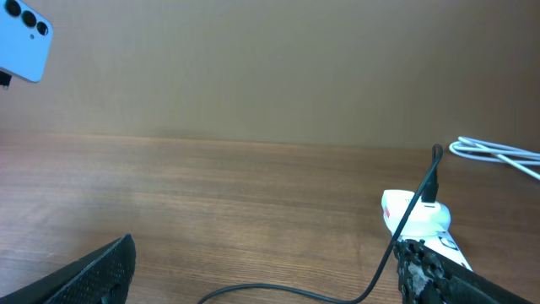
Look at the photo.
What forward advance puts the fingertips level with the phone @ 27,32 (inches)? The fingertips would draw level with the phone @ 27,32 after a forward move of 8.4 inches.
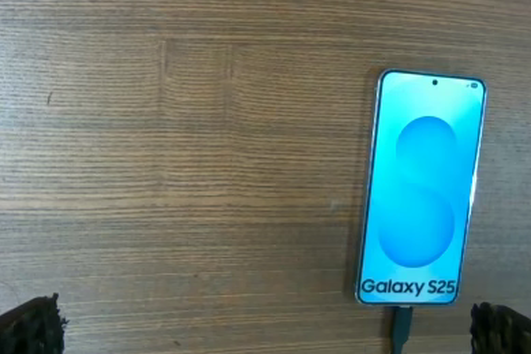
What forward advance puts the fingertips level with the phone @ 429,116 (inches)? The fingertips would draw level with the phone @ 429,116 after a forward move of 7.2 inches.
